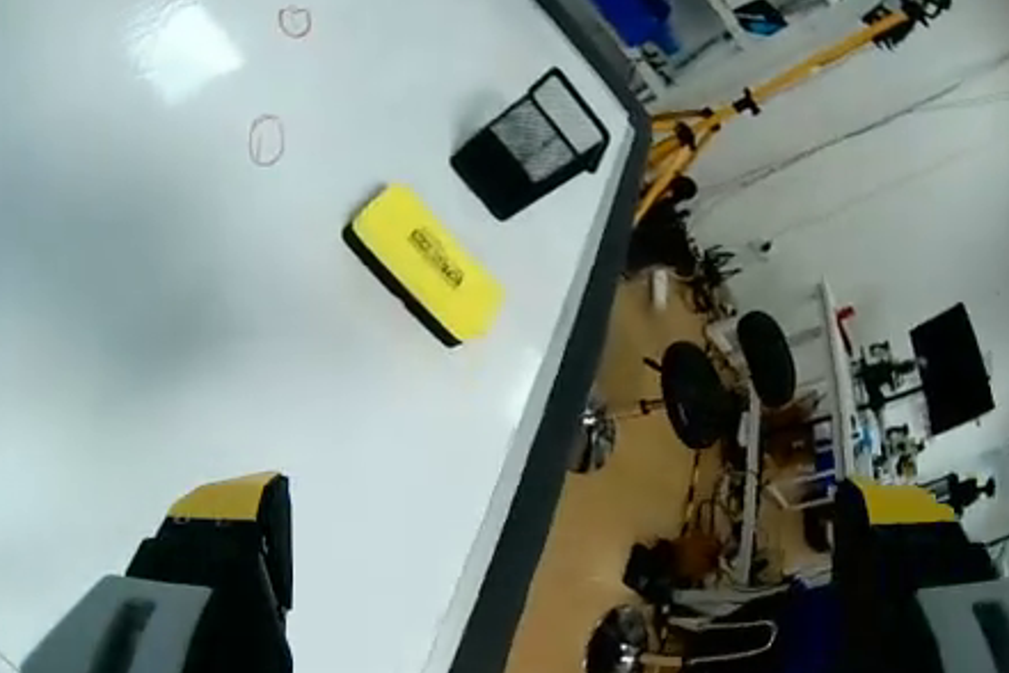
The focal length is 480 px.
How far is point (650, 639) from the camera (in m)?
1.454
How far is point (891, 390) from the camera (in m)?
2.044
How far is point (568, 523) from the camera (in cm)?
140.2
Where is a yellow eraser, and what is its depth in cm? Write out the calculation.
Pixel: (396, 236)
Edge pixels: (367, 203), (485, 331)
Span in pixels = √((485 - 367)² + (331 - 203)²) = 174 px
Actual span ≈ 11.2 cm
Distance = focal length · actual span / span in pixels = 480 · 11.2 / 174 = 30.9 cm
